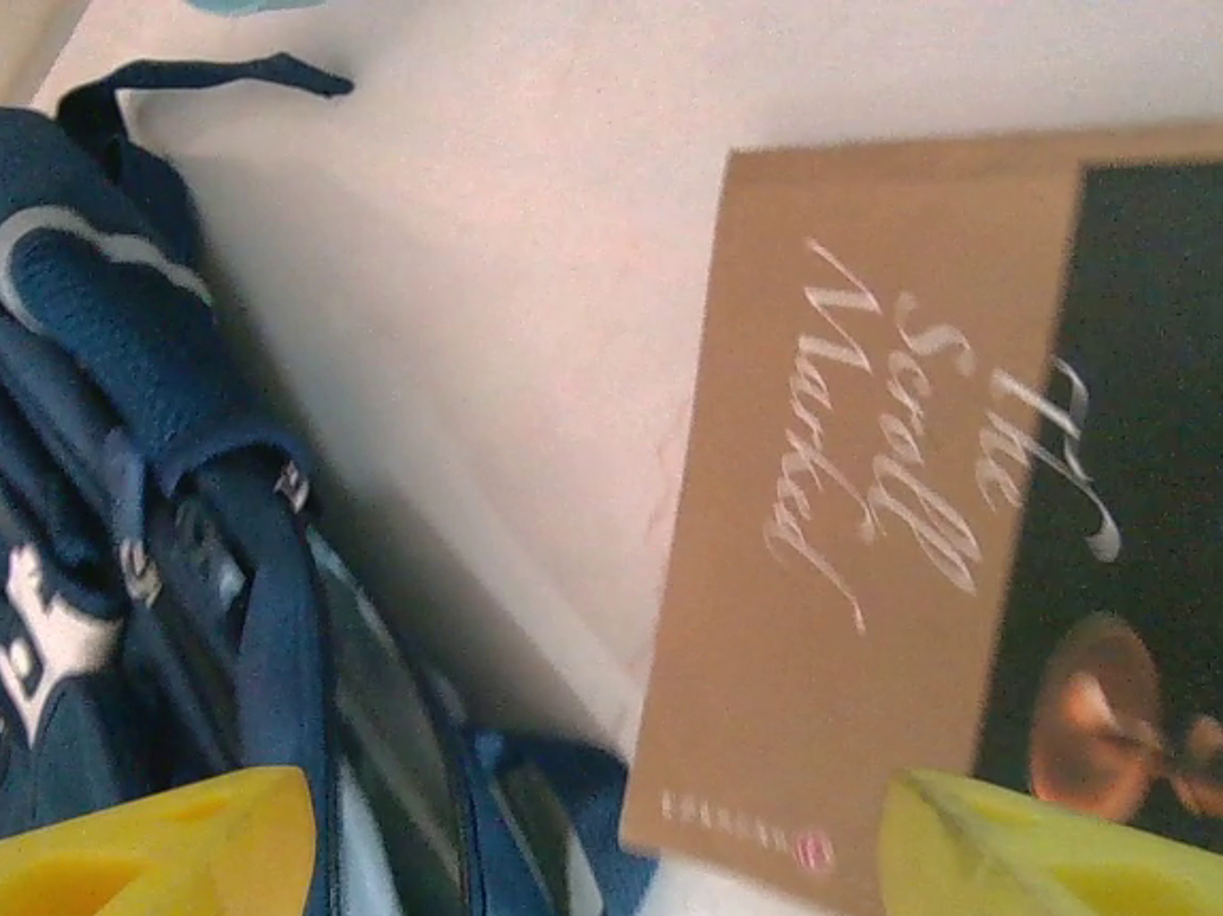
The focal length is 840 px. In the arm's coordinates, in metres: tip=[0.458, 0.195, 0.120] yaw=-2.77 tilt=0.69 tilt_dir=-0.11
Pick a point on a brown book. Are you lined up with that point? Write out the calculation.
Brown book: pixel (866, 491)
Where the gripper would land if it went straight down: (848, 632)
Error right in the image ≈ 0.001 m
Error up in the image ≈ 0.027 m
Image right, in the arm's axes = (cos(yaw), sin(yaw)) = (cos(-2.77), sin(-2.77)) = (-0.932, -0.363)
Image up, in the arm's axes = (-sin(yaw), cos(yaw)) = (0.363, -0.932)
Move = error right × image right + error up × image up = 0.001 × (-0.932, -0.363) + 0.027 × (0.363, -0.932) = (0.009, -0.026) m
Goal = tip + move = (0.458, 0.195) + (0.009, -0.026) = (0.467, 0.169) m
Length of the move = √(0.009² + (-0.026)²) = 0.028 m
Lined up (within 0.02 m)? 0.028 ≥ 0.02, so no
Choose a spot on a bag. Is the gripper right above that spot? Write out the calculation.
Bag: pixel (120, 533)
Where the gripper would land if it went straight down: (848, 632)
Error right in the image ≈ -0.178 m
Error up in the image ≈ 0.006 m
Image right, in the arm's axes = (cos(yaw), sin(yaw)) = (cos(-2.77), sin(-2.77)) = (-0.932, -0.363)
Image up, in the arm's axes = (-sin(yaw), cos(yaw)) = (0.363, -0.932)
Move = error right × image right + error up × image up = -0.178 × (-0.932, -0.363) + 0.006 × (0.363, -0.932) = (0.168, 0.059) m
Goal = tip + move = (0.458, 0.195) + (0.168, 0.059) = (0.626, 0.254) m
Length of the move = √(0.168² + 0.059²) = 0.178 m
Lined up (within 0.02 m)? 0.178 ≥ 0.02, so no
